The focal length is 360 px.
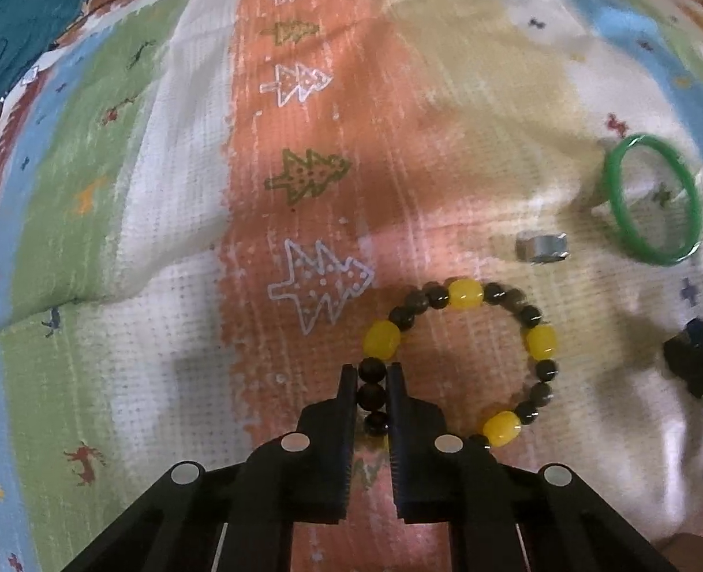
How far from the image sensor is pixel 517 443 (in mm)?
119

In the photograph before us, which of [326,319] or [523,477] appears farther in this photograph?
[326,319]

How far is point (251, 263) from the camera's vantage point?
14.1 centimetres

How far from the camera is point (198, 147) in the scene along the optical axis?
0.177 meters

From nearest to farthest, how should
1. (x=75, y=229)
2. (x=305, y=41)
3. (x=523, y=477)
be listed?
(x=523, y=477), (x=75, y=229), (x=305, y=41)

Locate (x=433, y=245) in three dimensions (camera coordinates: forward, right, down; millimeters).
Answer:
(142, 33, -17)

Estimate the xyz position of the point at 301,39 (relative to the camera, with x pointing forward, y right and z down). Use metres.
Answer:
(0.200, -0.037, -0.169)

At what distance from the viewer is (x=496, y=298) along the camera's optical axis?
136 mm

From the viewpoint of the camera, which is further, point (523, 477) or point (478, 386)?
point (478, 386)

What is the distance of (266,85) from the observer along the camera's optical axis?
18.6cm

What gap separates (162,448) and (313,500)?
101 millimetres

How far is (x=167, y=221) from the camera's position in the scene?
163 mm

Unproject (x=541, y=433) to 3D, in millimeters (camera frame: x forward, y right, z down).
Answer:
(119, 76, 59)

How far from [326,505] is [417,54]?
231 millimetres

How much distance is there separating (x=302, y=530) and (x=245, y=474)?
7.3 centimetres

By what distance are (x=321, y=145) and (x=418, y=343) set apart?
0.108m

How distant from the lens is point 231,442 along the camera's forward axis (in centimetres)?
12.5

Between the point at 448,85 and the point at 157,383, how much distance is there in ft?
0.700

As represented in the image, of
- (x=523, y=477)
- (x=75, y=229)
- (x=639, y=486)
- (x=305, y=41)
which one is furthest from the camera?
(x=305, y=41)

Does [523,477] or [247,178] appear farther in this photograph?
[247,178]

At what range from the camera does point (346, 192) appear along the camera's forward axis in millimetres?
159

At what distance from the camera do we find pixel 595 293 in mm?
132

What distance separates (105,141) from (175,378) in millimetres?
180
